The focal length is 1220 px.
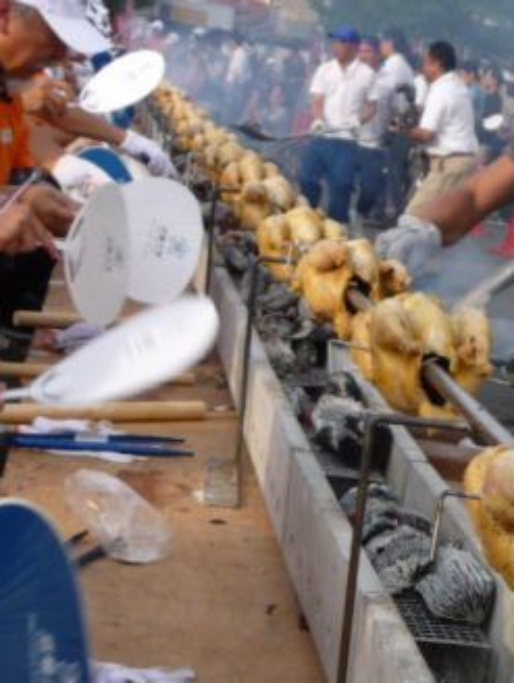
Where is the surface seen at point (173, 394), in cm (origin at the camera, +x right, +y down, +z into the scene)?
(-35, 22, 526)

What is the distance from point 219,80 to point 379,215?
18597mm

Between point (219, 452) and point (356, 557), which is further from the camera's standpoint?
point (219, 452)

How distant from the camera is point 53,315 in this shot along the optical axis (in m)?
5.91

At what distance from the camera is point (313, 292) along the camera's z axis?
4595 mm

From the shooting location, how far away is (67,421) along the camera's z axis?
434cm

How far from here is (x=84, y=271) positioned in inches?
134

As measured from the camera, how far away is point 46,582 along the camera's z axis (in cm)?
165

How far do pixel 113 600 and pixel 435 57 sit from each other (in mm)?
12133

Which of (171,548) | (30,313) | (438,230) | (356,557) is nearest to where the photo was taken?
(356,557)

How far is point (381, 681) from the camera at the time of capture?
8.26ft

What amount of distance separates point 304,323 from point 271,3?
201 feet

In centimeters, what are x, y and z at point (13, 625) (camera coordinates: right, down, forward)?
(-32, 37, 165)

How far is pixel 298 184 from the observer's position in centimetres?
1642

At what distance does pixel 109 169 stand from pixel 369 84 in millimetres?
11525

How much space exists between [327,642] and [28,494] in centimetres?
128

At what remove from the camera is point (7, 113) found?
441 cm

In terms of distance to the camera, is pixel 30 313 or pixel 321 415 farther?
pixel 30 313

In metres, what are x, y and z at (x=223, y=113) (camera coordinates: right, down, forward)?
(-0.89, -6.08, 32.32)

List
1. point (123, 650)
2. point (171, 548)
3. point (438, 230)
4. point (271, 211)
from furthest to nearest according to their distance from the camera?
point (271, 211)
point (438, 230)
point (171, 548)
point (123, 650)

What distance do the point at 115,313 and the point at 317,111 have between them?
1321 centimetres

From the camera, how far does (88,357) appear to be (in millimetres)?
2771

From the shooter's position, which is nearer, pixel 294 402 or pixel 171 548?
pixel 171 548
